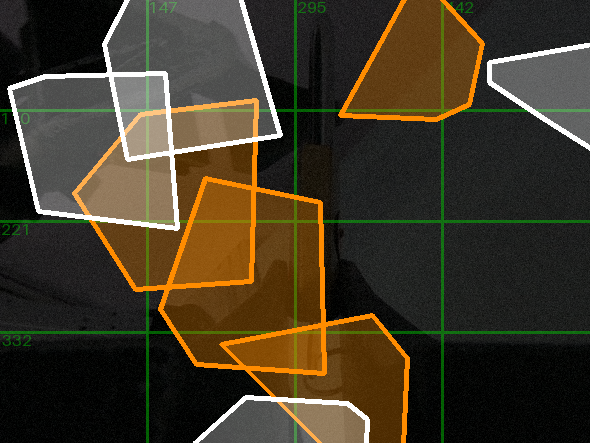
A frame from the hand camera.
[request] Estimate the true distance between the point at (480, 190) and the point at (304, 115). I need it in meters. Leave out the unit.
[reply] 0.274
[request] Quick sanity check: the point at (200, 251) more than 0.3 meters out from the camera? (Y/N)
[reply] Y
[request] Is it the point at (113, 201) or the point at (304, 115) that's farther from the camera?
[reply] point at (113, 201)
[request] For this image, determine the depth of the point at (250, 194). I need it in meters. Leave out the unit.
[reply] 0.735
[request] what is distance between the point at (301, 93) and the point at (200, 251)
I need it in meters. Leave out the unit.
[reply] 0.596
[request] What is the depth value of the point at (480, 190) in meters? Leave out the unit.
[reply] 0.410
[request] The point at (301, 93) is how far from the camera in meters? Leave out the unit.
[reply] 0.217
